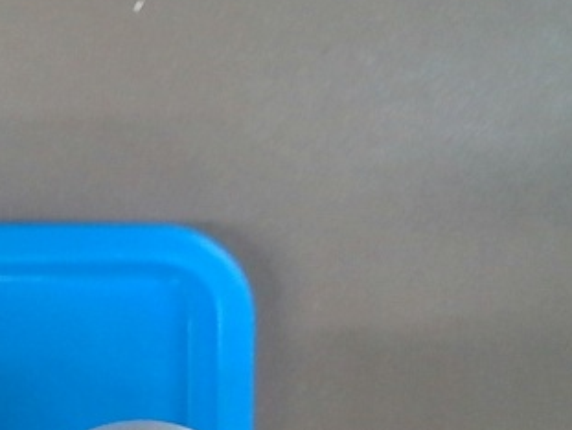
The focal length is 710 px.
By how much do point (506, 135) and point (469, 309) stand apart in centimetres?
7.5

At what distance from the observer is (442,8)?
1.019 feet

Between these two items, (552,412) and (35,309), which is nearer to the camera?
(35,309)

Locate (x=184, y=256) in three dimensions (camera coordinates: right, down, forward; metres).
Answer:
(-0.039, 0.016, 0.267)

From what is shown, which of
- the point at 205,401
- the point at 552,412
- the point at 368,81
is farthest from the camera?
the point at 552,412

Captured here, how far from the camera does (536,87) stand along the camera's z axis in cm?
31.9

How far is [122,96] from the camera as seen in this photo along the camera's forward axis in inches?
11.49

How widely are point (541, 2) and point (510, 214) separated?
0.286 feet

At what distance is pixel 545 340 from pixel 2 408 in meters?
0.238

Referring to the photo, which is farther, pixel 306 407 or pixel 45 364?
pixel 306 407

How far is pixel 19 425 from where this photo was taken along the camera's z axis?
290mm

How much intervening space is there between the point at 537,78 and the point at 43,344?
23.5 centimetres

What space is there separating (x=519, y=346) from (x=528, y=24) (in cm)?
13.5

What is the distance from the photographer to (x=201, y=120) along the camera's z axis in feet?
0.976

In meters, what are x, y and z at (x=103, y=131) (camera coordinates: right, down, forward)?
(-0.076, -0.035, 0.291)

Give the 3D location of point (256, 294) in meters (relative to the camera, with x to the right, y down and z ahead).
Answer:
(-0.013, 0.034, 0.305)

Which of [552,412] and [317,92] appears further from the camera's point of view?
[552,412]

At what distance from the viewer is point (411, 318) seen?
31.6cm

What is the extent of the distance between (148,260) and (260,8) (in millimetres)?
114

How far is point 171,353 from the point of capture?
297mm

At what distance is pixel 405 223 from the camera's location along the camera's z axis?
0.313m

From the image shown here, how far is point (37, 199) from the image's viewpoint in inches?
11.35

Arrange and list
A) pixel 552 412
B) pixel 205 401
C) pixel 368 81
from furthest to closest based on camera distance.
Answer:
pixel 552 412 > pixel 368 81 > pixel 205 401
